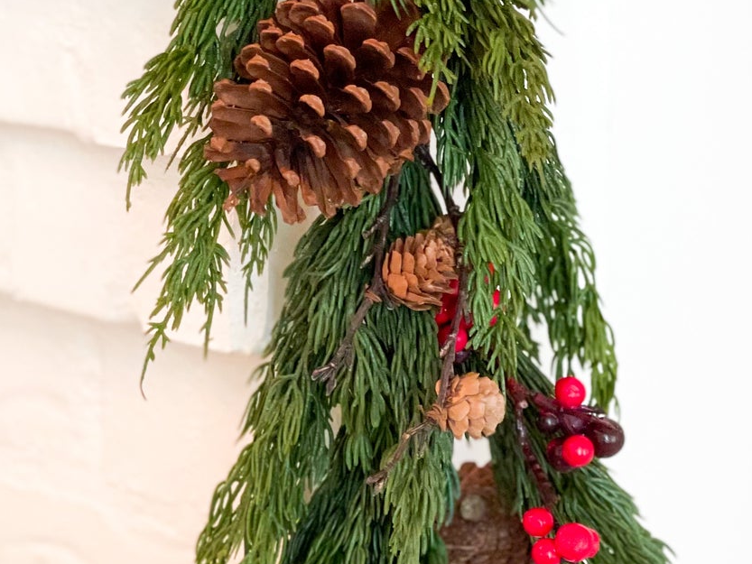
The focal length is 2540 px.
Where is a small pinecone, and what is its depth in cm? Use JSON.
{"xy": [322, 104], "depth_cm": 67.2}
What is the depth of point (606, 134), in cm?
80.8
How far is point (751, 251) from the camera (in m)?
0.876
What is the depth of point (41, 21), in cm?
81.1
